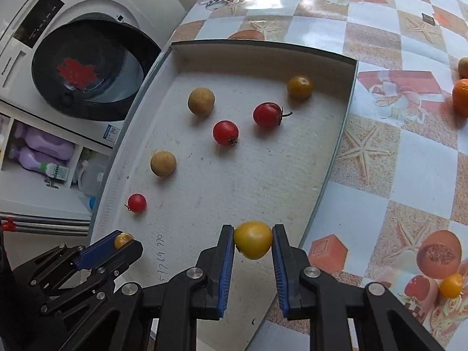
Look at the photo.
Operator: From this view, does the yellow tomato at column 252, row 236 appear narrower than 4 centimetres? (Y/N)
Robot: Y
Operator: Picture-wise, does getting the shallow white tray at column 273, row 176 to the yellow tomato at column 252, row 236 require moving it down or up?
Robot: down
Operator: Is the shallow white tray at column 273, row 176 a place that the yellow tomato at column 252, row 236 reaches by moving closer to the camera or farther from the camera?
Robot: farther
